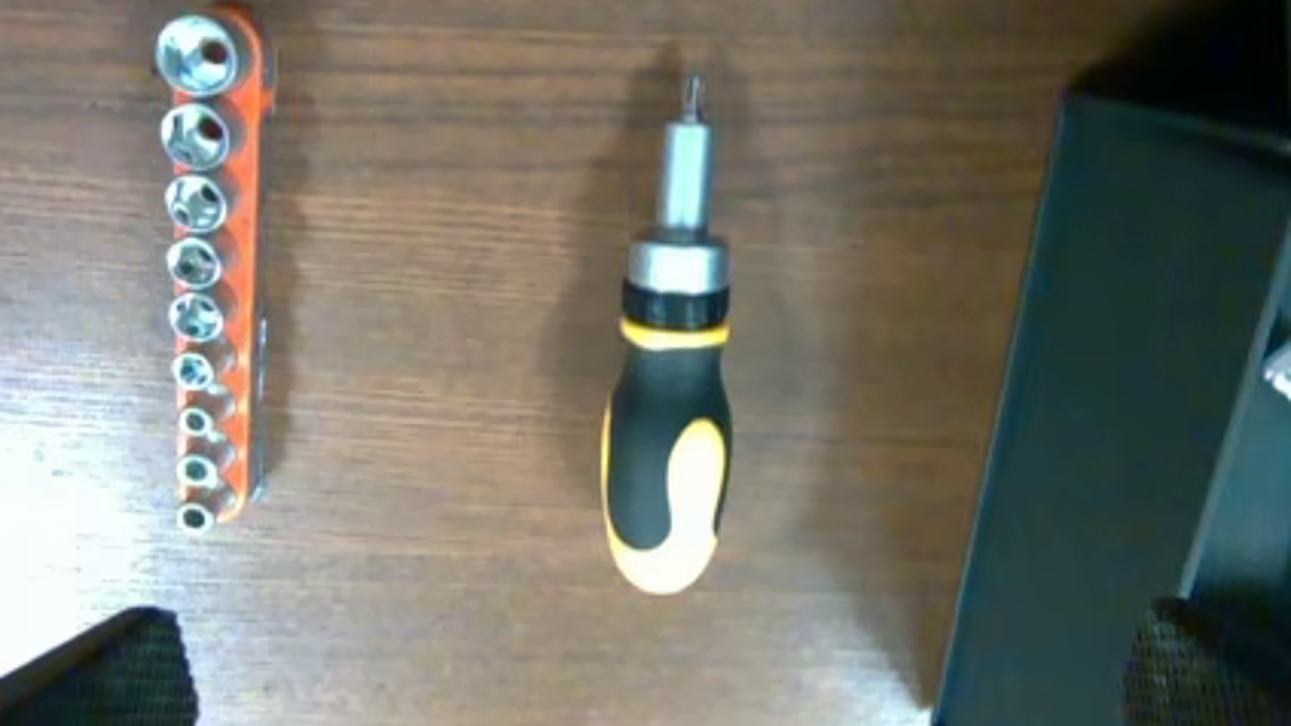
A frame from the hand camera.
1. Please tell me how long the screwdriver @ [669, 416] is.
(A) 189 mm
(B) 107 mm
B
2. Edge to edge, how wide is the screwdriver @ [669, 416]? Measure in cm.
2.4 cm
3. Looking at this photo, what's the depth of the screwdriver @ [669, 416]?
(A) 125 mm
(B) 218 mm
B
